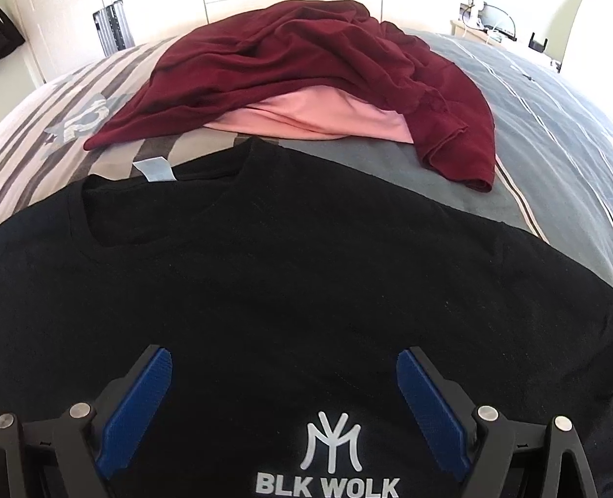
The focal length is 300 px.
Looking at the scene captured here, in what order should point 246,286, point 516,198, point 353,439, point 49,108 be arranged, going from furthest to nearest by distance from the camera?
1. point 49,108
2. point 516,198
3. point 246,286
4. point 353,439

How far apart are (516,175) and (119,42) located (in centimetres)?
174.6

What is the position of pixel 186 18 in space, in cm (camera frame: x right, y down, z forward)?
(-51.0, -105.9, 98.0)

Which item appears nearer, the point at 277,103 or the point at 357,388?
the point at 357,388

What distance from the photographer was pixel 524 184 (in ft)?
0.824

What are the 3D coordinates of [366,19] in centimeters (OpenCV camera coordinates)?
(8.4, -29.9, 30.2)

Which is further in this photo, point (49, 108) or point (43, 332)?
point (49, 108)

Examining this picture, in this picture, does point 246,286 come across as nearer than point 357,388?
No

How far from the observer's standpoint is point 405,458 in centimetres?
11.2

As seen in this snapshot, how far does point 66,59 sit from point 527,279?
8.520 ft

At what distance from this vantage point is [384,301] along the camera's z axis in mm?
162

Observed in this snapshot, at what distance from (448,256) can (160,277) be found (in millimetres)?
183

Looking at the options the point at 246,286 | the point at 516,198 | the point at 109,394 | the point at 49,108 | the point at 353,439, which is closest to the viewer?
the point at 109,394

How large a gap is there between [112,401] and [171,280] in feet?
0.356

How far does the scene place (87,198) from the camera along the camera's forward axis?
211 mm

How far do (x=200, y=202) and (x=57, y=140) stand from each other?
14.76 inches

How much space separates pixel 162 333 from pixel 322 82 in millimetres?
252

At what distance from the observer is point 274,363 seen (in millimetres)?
141

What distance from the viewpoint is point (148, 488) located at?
96mm

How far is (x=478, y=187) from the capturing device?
0.796ft

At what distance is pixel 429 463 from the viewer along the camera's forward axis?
10.9 centimetres

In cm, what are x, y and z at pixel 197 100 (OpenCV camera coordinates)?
(-10.6, -15.1, 26.0)

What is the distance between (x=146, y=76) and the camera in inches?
17.03
